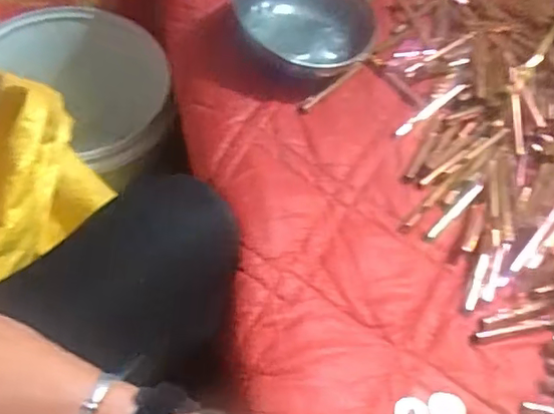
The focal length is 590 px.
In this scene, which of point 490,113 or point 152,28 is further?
point 152,28

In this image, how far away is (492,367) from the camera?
17.52 inches

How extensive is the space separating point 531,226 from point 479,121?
123 millimetres

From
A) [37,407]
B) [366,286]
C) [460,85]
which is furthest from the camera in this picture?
[460,85]

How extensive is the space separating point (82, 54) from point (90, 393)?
697 millimetres

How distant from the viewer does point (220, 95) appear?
0.565 meters

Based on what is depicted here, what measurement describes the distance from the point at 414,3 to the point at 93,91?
0.525m

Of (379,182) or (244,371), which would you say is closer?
(244,371)

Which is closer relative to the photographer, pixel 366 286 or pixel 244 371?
pixel 244 371

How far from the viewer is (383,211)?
51.7cm

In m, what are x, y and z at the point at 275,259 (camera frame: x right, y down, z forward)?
(-0.001, 0.041, 0.468)

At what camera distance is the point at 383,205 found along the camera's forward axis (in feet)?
1.706

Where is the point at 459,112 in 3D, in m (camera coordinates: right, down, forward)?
(0.179, -0.093, 0.565)

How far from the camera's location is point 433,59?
0.600 metres

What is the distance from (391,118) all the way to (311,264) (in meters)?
0.183

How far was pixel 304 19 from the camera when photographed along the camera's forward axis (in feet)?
2.055

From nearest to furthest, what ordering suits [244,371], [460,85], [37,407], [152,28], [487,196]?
[37,407] → [244,371] → [487,196] → [460,85] → [152,28]

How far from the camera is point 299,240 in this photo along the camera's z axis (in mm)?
485

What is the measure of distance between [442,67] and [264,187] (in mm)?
240

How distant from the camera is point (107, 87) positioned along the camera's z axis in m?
0.940

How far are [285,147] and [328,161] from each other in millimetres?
42

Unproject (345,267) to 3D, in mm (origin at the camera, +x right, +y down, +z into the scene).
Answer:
(57, 50, 482)

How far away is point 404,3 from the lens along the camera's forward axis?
2.252 ft
